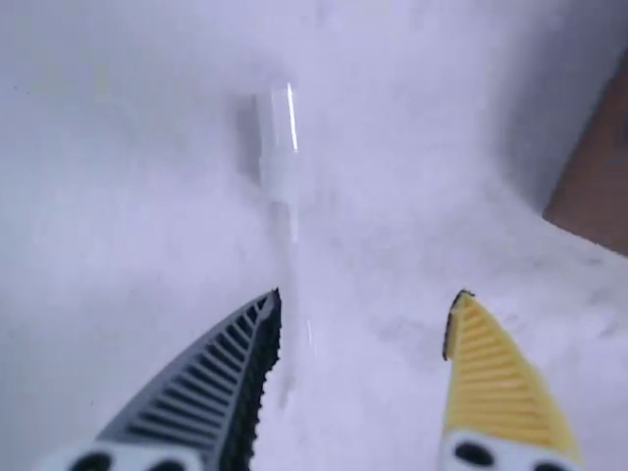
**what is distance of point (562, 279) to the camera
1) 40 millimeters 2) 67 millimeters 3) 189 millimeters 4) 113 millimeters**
3

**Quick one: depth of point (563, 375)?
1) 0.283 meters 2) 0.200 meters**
2

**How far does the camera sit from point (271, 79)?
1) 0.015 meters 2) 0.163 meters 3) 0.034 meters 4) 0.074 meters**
2

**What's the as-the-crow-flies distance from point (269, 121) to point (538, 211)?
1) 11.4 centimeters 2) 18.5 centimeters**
1

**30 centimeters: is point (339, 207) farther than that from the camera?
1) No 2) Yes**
1

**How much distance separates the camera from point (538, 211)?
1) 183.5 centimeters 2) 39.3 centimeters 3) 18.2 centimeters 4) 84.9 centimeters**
3

